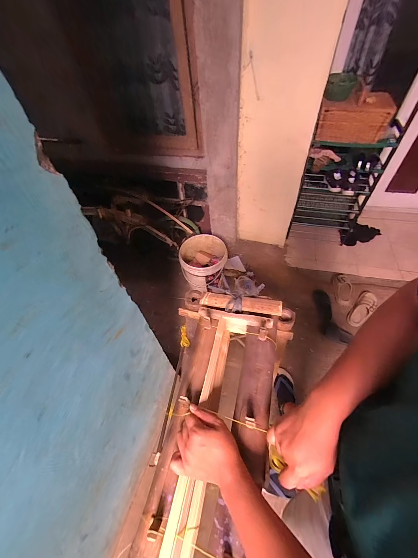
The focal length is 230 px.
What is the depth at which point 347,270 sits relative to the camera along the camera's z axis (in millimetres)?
1792

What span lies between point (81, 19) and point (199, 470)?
1.806 meters

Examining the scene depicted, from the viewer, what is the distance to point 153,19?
1055 mm

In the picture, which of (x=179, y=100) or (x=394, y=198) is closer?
(x=179, y=100)

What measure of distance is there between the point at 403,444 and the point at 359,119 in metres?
1.732

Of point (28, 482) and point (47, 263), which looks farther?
point (28, 482)

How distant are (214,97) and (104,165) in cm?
89.0

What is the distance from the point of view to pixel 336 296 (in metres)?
1.591

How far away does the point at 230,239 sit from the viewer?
70.23 inches

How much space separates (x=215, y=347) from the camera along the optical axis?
21.68 inches

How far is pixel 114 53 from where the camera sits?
3.942 feet

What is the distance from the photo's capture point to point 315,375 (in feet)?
4.395

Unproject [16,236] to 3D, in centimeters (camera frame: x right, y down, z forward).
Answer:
(-27.7, -6.1, 33.6)

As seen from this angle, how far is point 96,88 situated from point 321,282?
1.897 m

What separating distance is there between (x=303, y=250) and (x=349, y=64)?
1.309m

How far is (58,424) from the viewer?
0.505m

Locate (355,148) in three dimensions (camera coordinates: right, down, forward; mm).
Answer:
(1007, -898, 1600)

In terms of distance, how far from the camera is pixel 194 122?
1.415m

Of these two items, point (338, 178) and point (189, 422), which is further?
point (338, 178)

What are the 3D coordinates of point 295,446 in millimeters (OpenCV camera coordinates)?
(137, 264, 367)

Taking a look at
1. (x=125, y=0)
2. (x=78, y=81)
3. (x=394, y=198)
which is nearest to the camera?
(x=125, y=0)

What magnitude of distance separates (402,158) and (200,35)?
1681 millimetres

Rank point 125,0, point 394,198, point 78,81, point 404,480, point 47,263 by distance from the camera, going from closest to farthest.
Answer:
point 404,480 → point 47,263 → point 125,0 → point 78,81 → point 394,198
